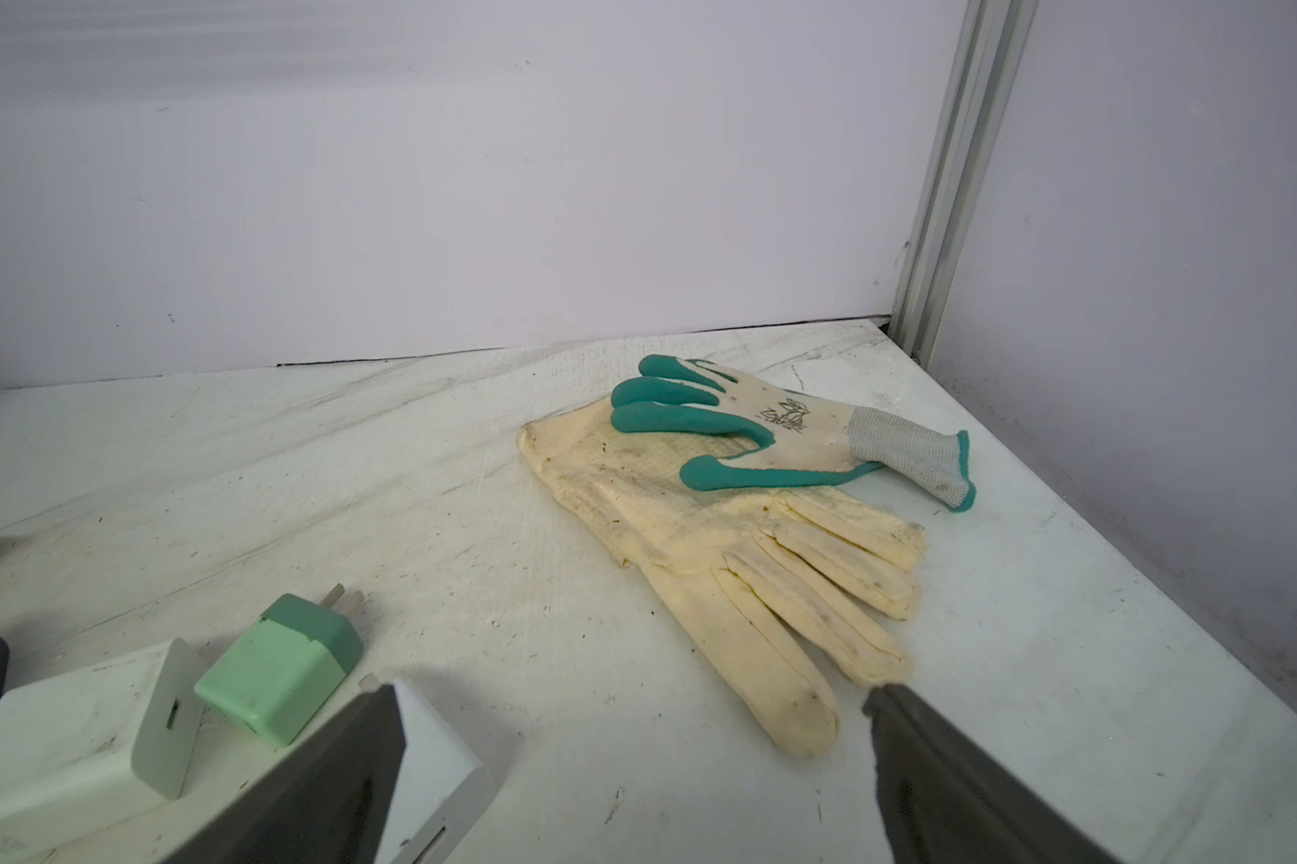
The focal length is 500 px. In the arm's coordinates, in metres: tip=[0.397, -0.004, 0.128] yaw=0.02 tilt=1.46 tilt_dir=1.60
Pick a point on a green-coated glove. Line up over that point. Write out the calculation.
Green-coated glove: pixel (823, 440)
Where the gripper would land: below the picture
Error right in the picture: about 0.119 m
Error up in the picture: about 0.214 m
Picture right, in the arm's axes = (cos(yaw), sin(yaw)) = (cos(0.02), sin(0.02)) = (1.000, 0.020)
Picture up, in the arm's axes = (-sin(yaw), cos(yaw)) = (-0.020, 1.000)
Move = error right * picture right + error up * picture up = 0.119 * (1.000, 0.020) + 0.214 * (-0.020, 1.000) = (0.115, 0.216) m
Target = tip + move = (0.397, -0.004) + (0.115, 0.216) = (0.512, 0.212) m
Distance to move = sqrt(0.115^2 + 0.216^2) = 0.245 m
Lined up before moving (within 0.02 m)? 0.245 >= 0.02, so no
